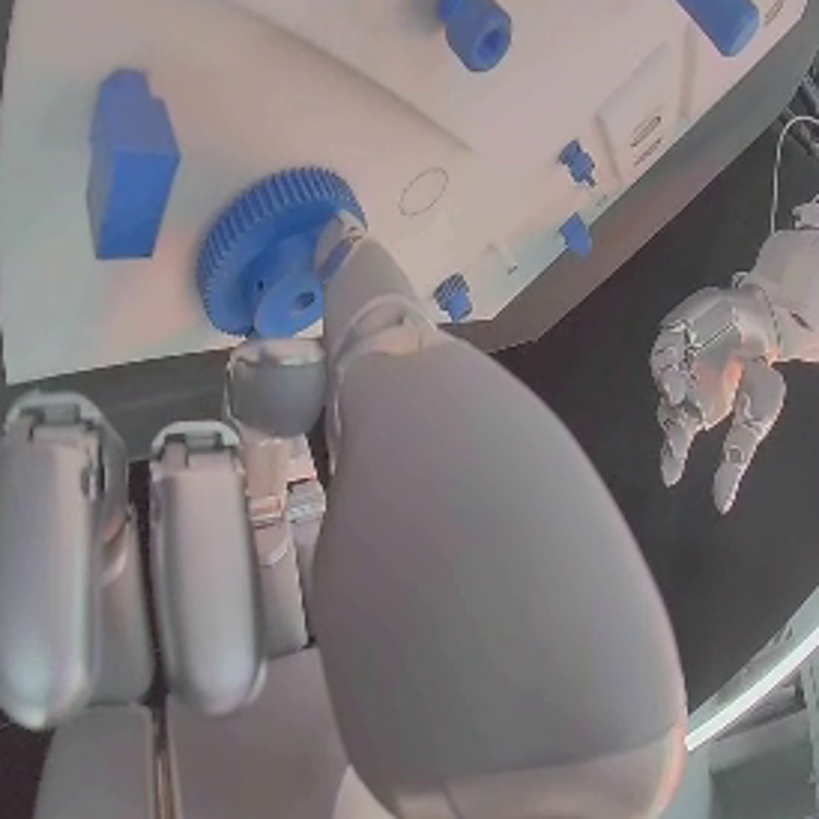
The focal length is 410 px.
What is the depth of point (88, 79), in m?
0.065
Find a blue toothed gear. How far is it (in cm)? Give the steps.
Position in the image: (255, 261)
Opposite edges: (236, 333), (315, 169)
Apparent size = sqrt((315 - 236)^2 + (333 - 169)^2) = 182 px
Real size: about 5.7 cm
Distance = focal length * real size / apparent size = 410 * 5.7 / 182 = 12.8 cm
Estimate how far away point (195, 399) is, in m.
0.216
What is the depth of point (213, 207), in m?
0.116
